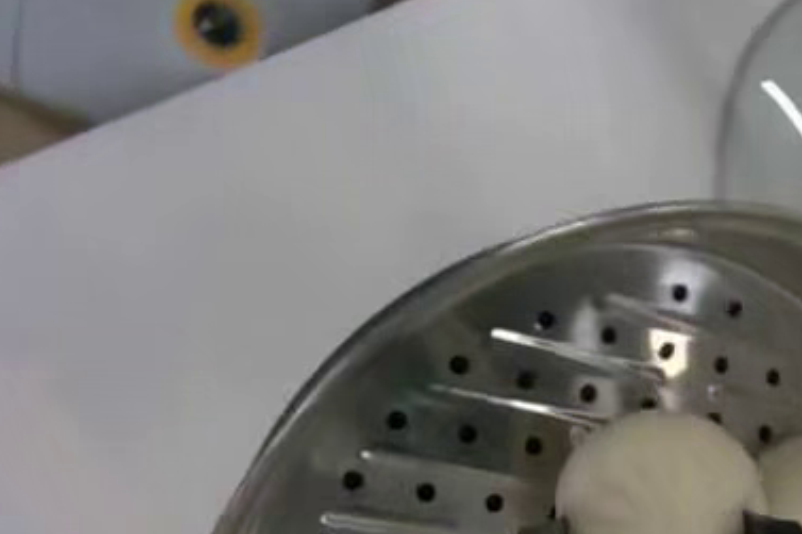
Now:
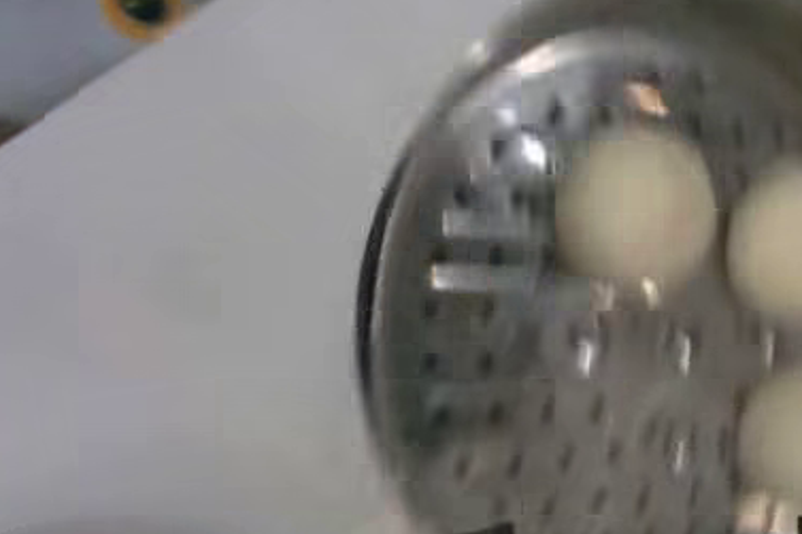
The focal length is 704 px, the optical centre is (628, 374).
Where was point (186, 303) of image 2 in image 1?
[93, 412]
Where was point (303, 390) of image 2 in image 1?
out of view
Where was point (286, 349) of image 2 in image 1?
[198, 485]
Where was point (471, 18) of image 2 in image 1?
[509, 149]
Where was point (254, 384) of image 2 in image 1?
[149, 517]
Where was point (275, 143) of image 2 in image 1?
[247, 250]
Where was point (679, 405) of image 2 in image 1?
out of view
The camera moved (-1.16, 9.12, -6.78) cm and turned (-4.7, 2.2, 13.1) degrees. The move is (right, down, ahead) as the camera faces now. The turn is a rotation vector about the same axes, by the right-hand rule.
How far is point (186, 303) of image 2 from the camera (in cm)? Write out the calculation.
Same point in image 1: (93, 412)
Lens distortion: too large to triangulate
Depth ~ 39.2 cm
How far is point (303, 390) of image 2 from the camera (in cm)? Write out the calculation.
Same point in image 1: out of view, so can't triangulate
Depth ~ 41.9 cm
